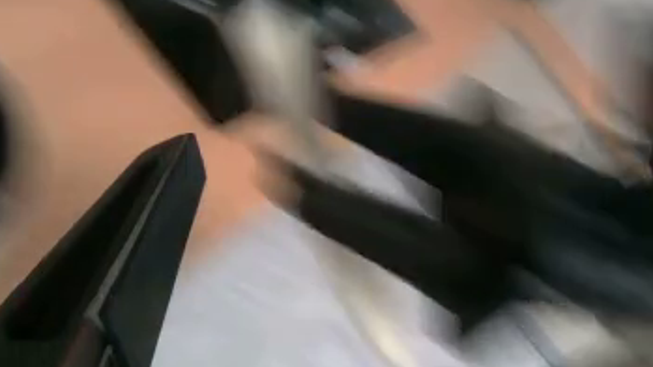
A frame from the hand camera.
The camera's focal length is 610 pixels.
> Can you tell how far point (x=126, y=64) is from the camera? Tell me briefly.
Approximately 64.9 centimeters.
> Can you tell how far point (x=53, y=12) is from the camera? Tell me briefly.
Approximately 62.3 centimeters.
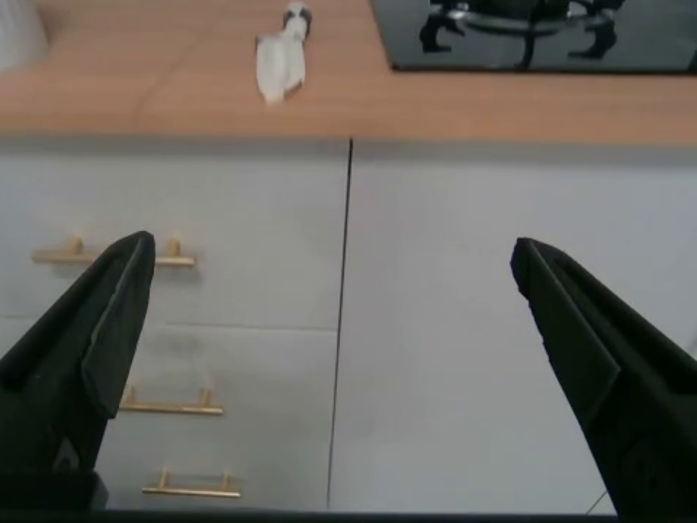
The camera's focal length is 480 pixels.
> Can you tell how far point (x=63, y=150) is from the camera? Tell me briefly.
Approximately 34.3 centimeters.
> Can you tell how far point (x=243, y=80) is from the camera? Tell me briefly.
Approximately 37.7 centimeters.
